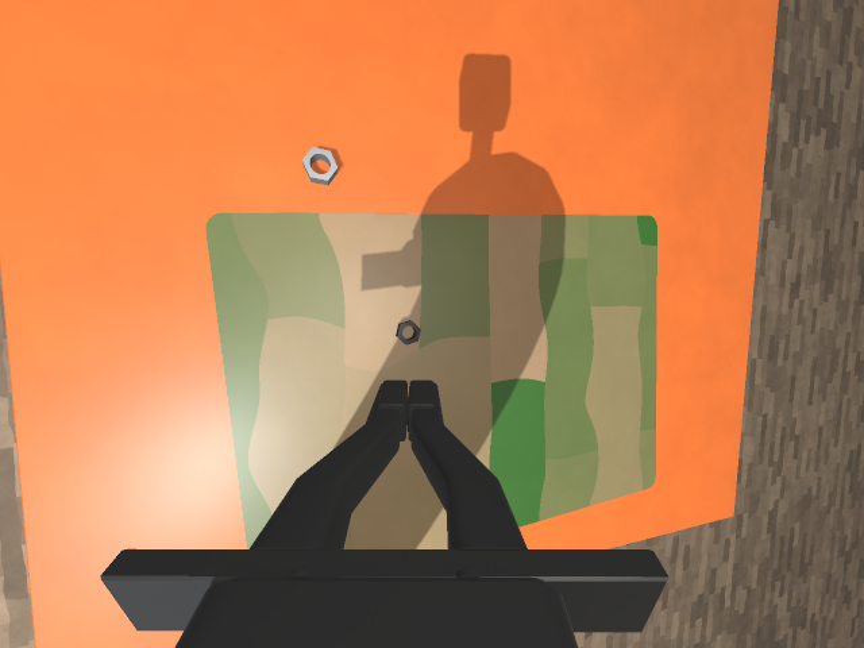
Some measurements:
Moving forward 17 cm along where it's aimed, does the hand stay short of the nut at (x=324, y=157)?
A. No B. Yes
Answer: A
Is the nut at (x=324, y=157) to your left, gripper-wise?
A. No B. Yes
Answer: B
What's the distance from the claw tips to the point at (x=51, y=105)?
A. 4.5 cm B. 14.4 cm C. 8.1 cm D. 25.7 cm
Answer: D
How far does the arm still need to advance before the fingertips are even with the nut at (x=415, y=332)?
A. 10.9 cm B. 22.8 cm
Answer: A
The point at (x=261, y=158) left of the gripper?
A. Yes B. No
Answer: A
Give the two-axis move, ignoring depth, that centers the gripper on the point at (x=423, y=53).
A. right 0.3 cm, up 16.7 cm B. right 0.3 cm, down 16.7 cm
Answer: A
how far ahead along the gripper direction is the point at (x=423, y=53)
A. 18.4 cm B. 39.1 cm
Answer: A
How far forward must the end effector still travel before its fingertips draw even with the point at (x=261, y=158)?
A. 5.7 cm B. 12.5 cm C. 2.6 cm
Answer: B
